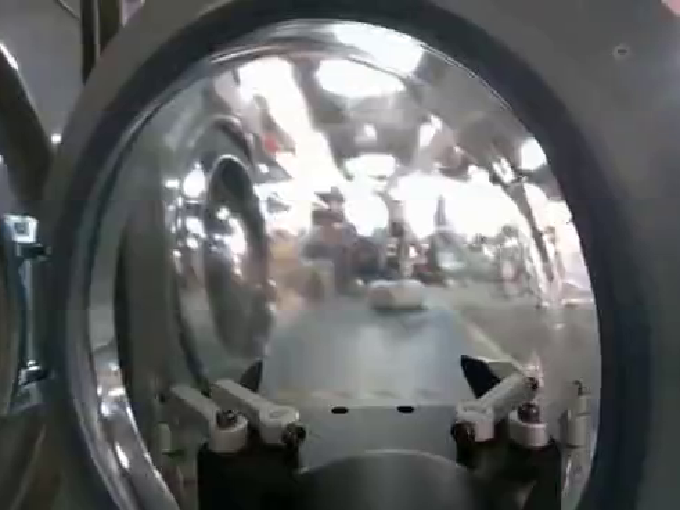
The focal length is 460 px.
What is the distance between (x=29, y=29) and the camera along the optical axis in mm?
417

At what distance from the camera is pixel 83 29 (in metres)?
0.504

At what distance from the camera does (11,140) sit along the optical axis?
0.380m

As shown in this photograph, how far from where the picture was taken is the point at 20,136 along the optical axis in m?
0.385

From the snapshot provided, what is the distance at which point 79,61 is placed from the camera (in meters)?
0.494

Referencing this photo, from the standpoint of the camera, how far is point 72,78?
0.480 meters

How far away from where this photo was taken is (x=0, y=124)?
37.1cm

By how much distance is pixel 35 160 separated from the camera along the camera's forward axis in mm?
396
